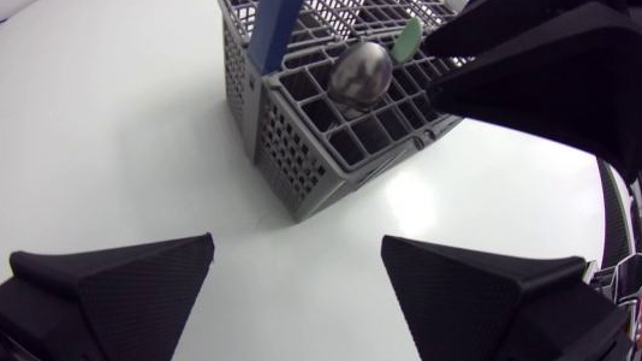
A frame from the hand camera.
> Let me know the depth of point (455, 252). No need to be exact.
About 3 inches.
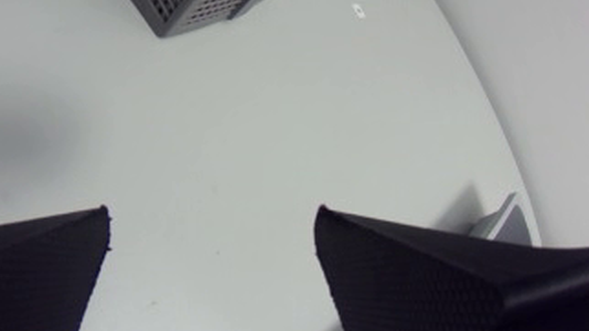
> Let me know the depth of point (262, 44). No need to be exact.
About 13 inches.
